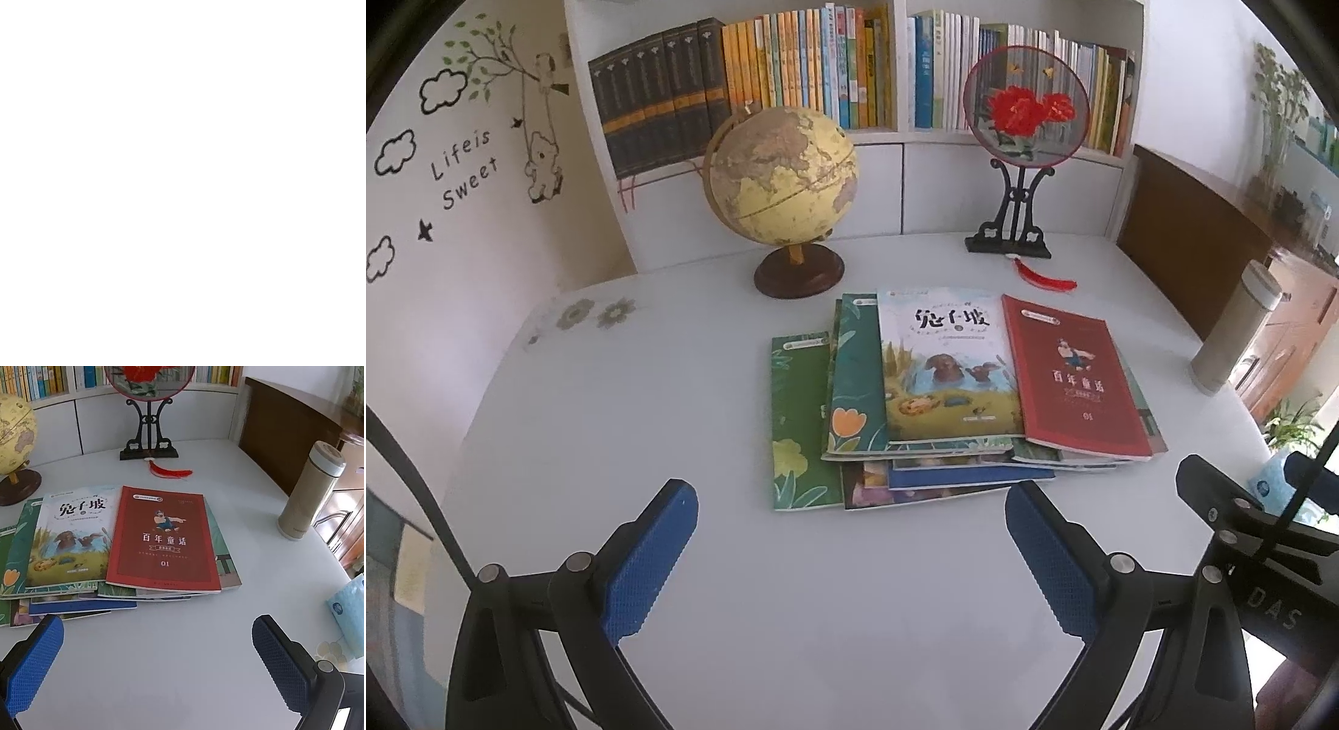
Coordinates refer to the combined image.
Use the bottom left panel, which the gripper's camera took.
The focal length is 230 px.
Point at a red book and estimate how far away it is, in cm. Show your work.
Pixel: (163, 541)
Edge pixels: (113, 535), (212, 545)
Size in pixels = sqrt((212 - 113)^2 + (545 - 535)^2) = 100 px
Actual size ≈ 16.5 cm
Depth = focal length * actual size / size in pixels = 230 * 16.5 / 100 = 38.0 cm
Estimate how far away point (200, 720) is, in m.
0.230
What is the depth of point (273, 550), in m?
0.400
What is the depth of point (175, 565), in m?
0.346
